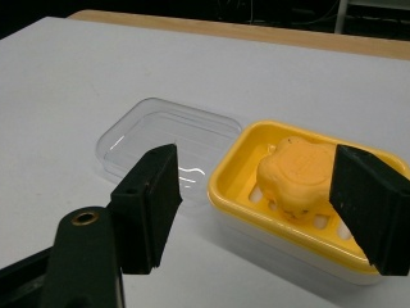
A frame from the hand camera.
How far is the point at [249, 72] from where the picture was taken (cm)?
35.4 cm
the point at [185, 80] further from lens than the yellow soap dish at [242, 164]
Yes
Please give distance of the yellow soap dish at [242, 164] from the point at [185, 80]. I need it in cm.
18.1 cm
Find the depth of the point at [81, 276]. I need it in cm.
5.3 cm
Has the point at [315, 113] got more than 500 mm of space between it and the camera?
No
